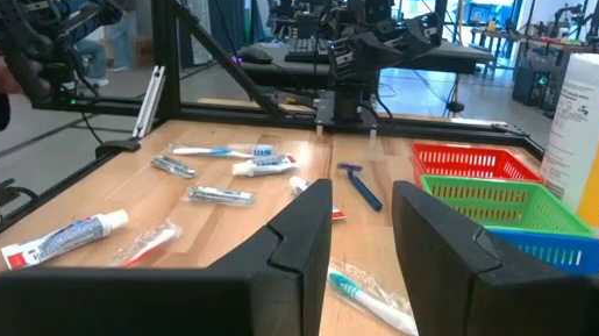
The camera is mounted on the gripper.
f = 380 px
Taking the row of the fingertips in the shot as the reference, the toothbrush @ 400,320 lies below it.
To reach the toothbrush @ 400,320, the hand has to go right.
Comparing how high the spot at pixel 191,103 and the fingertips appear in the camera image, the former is higher.
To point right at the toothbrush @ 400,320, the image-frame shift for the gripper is down.
